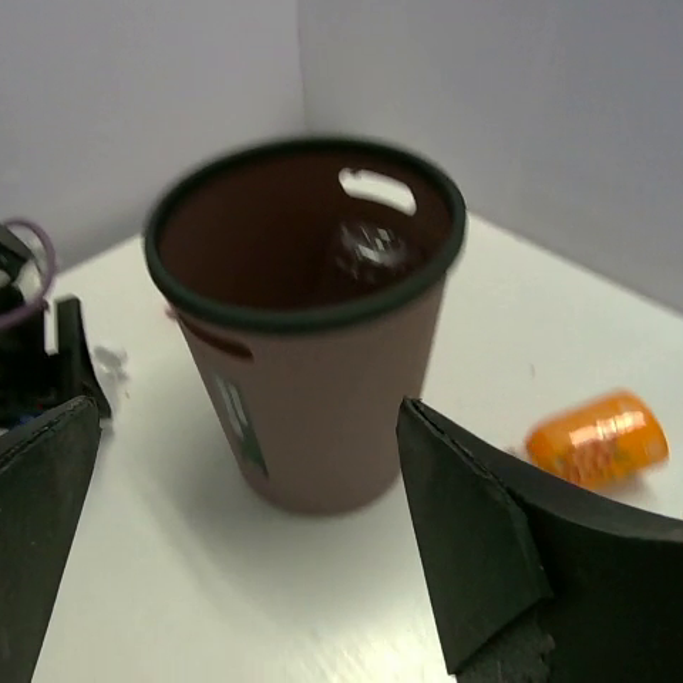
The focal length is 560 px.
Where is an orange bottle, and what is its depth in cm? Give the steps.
Pixel: (594, 444)
Edge pixels: (581, 407), (611, 481)
Span in the image = sqrt((611 - 581)^2 + (481 - 407)^2) = 80 px
Actual span ≈ 5.8 cm
Distance = focal length * actual span / span in the image = 560 * 5.8 / 80 = 40.6 cm
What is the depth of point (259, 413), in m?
0.360
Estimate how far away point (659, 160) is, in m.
0.514
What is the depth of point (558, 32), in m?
0.532
